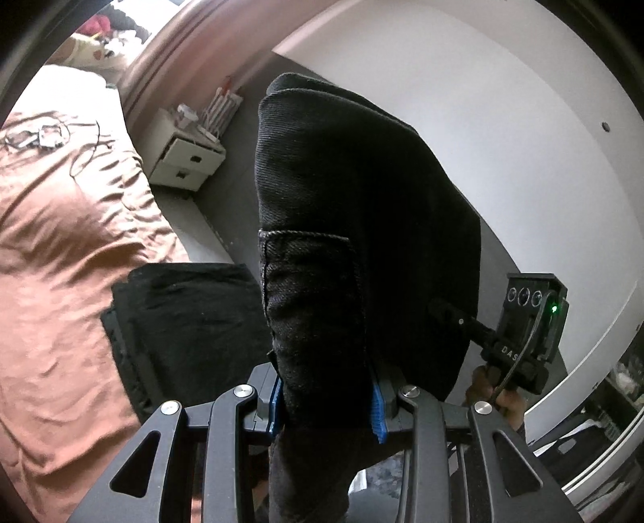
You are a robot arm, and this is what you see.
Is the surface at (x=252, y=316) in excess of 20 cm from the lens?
yes

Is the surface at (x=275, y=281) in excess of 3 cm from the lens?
yes

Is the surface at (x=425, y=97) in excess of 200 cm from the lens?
no

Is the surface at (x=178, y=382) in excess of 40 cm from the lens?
no

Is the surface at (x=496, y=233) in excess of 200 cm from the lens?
no

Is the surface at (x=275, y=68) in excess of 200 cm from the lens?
no

